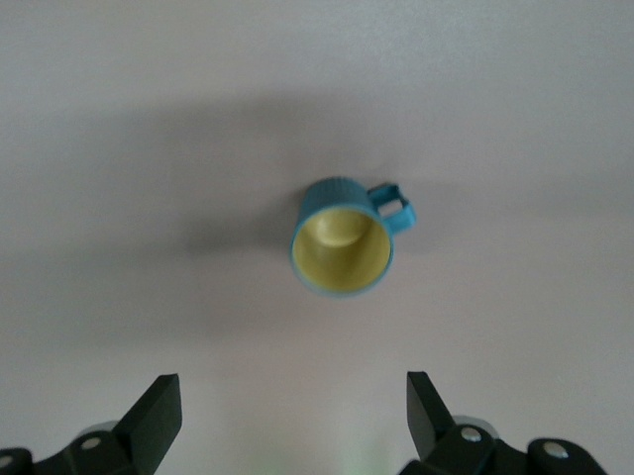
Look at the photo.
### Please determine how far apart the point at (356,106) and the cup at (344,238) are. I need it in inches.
5.2 inches.

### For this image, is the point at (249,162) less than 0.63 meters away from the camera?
Yes.

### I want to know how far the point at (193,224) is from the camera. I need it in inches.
15.6 inches.

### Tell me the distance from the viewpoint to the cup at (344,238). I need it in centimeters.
40.0 centimeters.

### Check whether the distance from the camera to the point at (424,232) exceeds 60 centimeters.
No.

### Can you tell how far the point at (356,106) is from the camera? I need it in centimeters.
34.8 centimeters.

